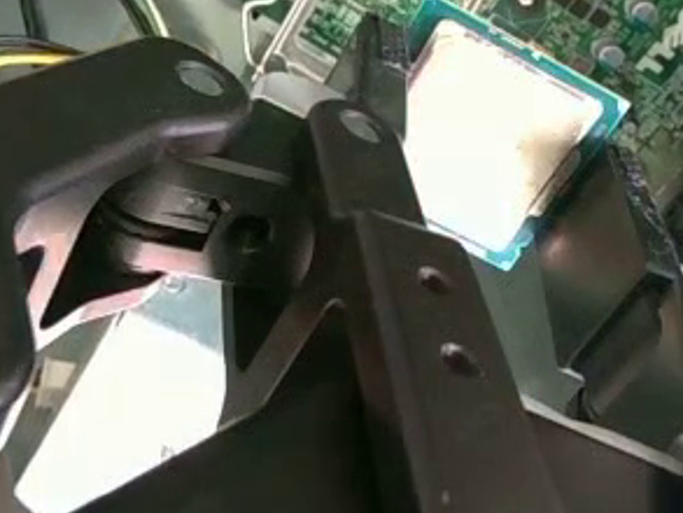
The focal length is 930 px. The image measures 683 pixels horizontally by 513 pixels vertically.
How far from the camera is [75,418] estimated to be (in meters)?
0.19

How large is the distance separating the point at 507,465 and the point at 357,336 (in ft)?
0.06

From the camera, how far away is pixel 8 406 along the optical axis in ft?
0.21

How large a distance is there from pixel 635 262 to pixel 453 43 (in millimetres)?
44

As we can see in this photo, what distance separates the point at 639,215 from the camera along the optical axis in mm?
134

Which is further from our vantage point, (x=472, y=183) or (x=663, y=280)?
(x=472, y=183)

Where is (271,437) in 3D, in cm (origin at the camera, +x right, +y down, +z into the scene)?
(-0.5, 1.4, 7.4)

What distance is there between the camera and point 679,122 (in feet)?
0.97

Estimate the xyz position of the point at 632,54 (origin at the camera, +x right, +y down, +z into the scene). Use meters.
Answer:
(0.093, -0.064, 0.284)

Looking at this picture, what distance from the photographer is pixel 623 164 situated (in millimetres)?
145

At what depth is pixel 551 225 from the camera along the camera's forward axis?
157 millimetres

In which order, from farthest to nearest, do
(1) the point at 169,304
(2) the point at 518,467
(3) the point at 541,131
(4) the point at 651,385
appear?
1. (1) the point at 169,304
2. (3) the point at 541,131
3. (4) the point at 651,385
4. (2) the point at 518,467

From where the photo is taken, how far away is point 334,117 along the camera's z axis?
0.11 metres

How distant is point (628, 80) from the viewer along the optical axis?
0.29m

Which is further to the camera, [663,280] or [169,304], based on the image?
[169,304]

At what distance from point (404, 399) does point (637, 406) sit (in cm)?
5.2

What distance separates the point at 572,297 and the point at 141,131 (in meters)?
0.07

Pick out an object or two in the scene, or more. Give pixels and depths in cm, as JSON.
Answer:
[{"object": "cpu", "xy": [502, 134], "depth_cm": 15.0}]
